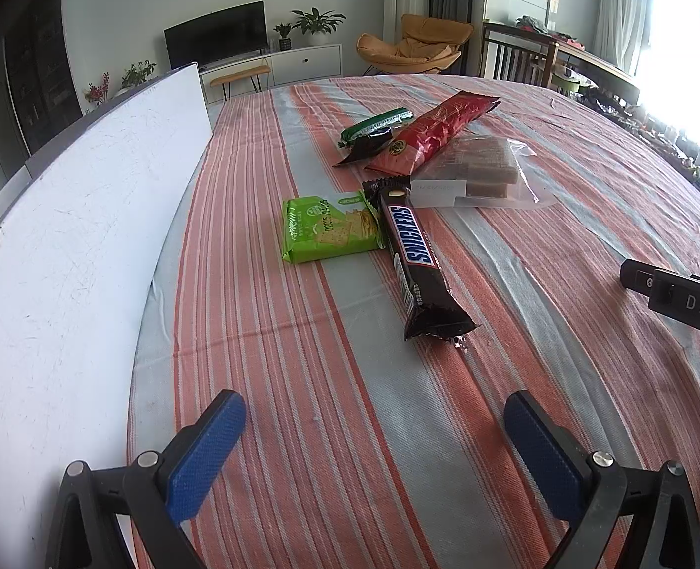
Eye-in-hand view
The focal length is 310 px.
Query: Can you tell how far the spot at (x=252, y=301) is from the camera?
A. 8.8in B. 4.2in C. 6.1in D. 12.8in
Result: C
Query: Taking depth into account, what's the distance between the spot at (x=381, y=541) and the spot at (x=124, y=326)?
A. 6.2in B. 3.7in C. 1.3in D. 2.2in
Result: A
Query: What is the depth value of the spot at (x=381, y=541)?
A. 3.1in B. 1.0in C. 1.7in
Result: A
